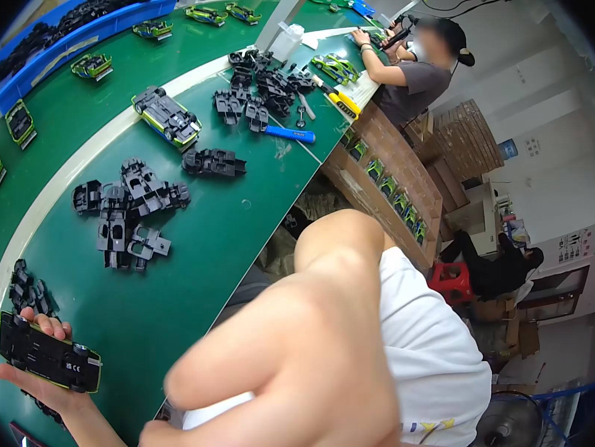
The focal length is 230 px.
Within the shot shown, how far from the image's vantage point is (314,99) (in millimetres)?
512

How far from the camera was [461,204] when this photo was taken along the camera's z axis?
2051mm

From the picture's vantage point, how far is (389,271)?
0.746 ft

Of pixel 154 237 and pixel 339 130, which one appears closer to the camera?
pixel 154 237

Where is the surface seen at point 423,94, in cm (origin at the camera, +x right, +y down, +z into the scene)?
(55.0, -56.2, 76.8)

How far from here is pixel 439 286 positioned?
1.74 meters

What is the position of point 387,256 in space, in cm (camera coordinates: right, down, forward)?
(10.1, 3.6, 24.1)

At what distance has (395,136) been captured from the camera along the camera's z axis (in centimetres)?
94.4

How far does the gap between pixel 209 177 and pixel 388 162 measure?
73.6 cm

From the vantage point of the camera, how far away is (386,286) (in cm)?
21.7

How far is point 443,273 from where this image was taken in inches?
78.48

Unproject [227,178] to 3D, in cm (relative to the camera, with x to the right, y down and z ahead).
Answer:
(-10.9, -7.0, 34.3)

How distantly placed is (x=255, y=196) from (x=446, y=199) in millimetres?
2498

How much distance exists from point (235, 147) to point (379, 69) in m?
0.71

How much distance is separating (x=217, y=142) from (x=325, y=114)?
0.28 m

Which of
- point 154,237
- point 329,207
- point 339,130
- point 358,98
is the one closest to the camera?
point 154,237

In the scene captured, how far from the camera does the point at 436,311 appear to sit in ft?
0.60

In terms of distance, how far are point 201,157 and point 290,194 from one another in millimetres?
167

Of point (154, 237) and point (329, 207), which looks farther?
point (329, 207)

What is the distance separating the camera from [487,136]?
1444 mm

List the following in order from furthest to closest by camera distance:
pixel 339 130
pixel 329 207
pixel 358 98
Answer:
1. pixel 329 207
2. pixel 358 98
3. pixel 339 130

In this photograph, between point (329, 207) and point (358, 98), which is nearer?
point (358, 98)

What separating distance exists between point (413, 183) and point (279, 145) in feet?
2.36
